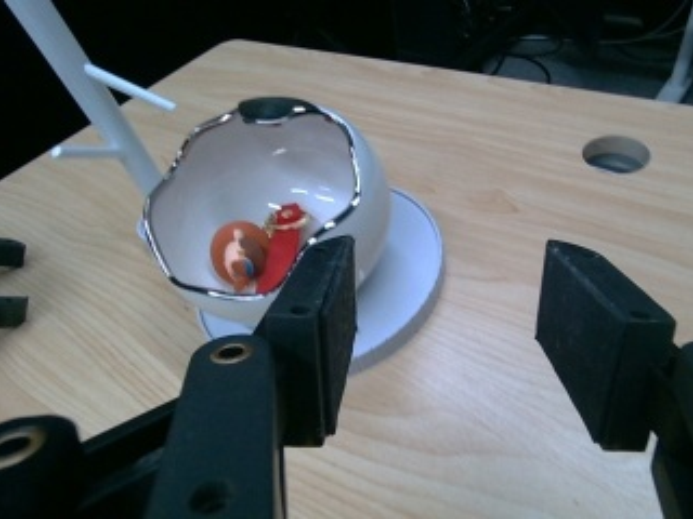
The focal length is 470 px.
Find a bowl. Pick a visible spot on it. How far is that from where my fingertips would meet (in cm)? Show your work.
Where the fingertips would meet: at (447, 286), depth ≈ 11.2 cm
Bowl: at (276, 171), depth ≈ 31.4 cm
Forward = object depth - fingertip depth = 31.4 - 11.2 = 20.2 cm
Right of the fingertips ≈ -9.8 cm
Down from the fingertips ≈ -6.5 cm
Distance = √(forward² + right² + down²) = √(20.2² + (-9.8)² + (-6.5)²) = 23.4 cm
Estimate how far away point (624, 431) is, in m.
0.079
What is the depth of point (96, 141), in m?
0.510
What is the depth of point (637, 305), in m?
0.076
